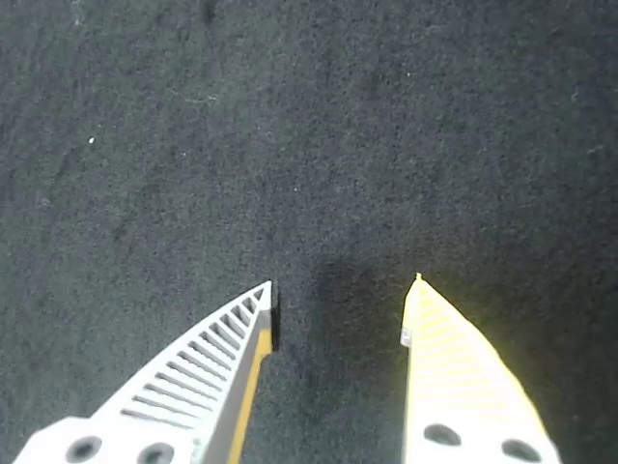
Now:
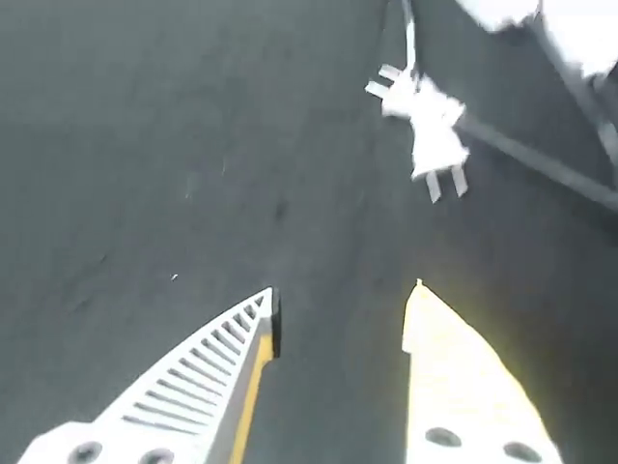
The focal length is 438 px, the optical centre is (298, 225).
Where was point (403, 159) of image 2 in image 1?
out of view
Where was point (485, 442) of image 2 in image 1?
on the gripper
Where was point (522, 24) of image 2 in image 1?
out of view
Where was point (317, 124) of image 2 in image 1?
out of view
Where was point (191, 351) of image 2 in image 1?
on the gripper
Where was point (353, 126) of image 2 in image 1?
out of view
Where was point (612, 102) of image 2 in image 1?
out of view
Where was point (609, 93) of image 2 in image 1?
out of view
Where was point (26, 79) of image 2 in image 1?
out of view
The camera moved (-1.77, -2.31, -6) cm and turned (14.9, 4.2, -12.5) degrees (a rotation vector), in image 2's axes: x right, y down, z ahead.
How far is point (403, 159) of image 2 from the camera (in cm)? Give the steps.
In image 1: out of view, so can't triangulate
Estimated depth: about 22.0 cm
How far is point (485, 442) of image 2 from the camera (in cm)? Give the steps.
In image 1: it moves with the camera, so can't triangulate
Estimated depth: about 7.1 cm
